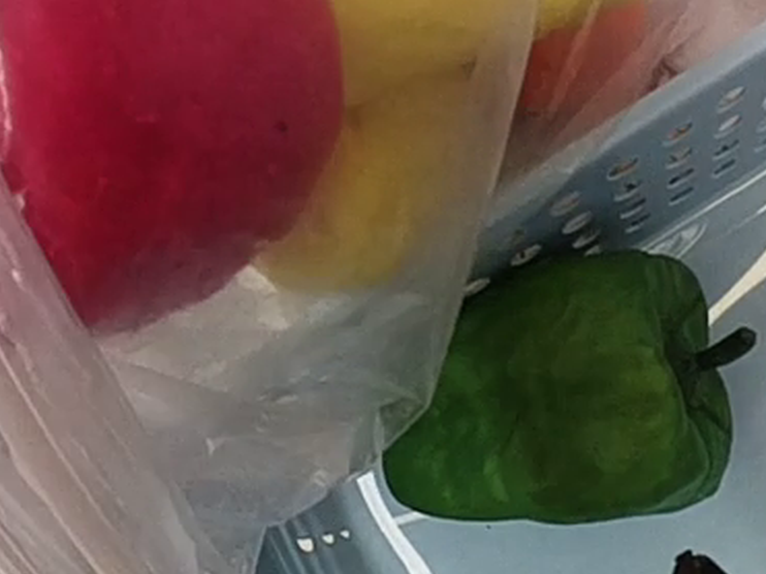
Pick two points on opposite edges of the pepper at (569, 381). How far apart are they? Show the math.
Real size ≈ 6.0 cm
Edge pixels: (564, 523), (575, 255)
Size in pixels = √((575 - 564)² + (523 - 255)²) = 268 px
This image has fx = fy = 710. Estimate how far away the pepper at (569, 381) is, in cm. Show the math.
Distance from the camera = focal length × real size / size in pixels = 710 × 6.0 / 268 = 15.9 cm
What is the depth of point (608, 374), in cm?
14.5
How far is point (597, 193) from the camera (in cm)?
15.5
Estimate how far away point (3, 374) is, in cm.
6.1
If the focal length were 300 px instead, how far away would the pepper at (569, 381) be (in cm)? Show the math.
Distance from the camera = focal length × real size / size in pixels = 300 × 6.0 / 268 = 6.7 cm
